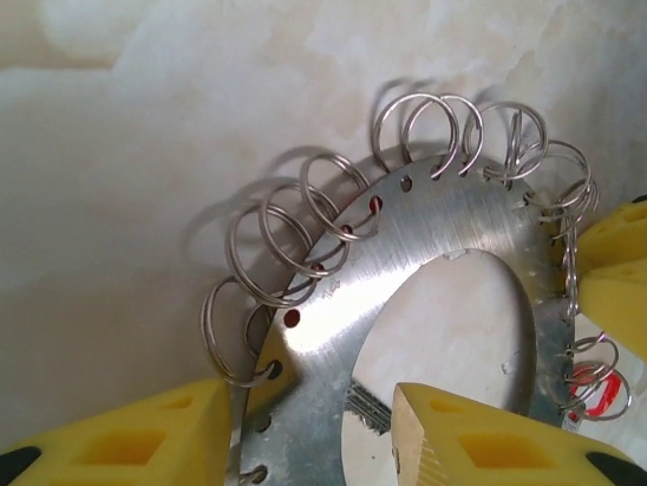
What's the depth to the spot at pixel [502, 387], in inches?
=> 6.6
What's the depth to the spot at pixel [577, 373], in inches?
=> 7.4
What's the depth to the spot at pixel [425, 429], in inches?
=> 2.8
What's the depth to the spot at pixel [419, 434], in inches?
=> 3.0
